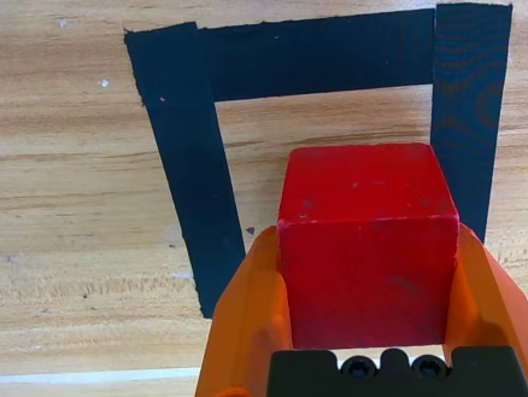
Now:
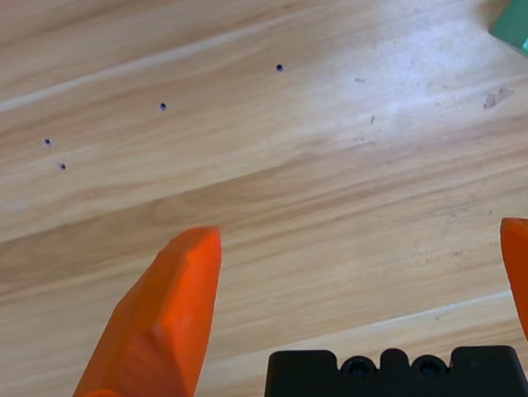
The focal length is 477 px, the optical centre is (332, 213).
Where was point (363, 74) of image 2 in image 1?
out of view
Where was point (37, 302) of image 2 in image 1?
out of view
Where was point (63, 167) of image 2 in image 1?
out of view
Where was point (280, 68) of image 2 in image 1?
out of view
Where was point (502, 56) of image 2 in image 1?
out of view
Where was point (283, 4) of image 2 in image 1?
out of view
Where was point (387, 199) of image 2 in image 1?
out of view
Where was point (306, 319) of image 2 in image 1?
out of view
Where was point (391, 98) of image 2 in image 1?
out of view
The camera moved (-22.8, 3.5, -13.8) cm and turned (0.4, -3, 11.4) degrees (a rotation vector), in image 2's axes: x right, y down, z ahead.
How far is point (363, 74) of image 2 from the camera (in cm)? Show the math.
Same point in image 1: out of view, so can't triangulate
Depth by eye ≈ 25.5 cm
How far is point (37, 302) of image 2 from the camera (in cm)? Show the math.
Same point in image 1: out of view, so can't triangulate
Depth by eye ≈ 32.0 cm
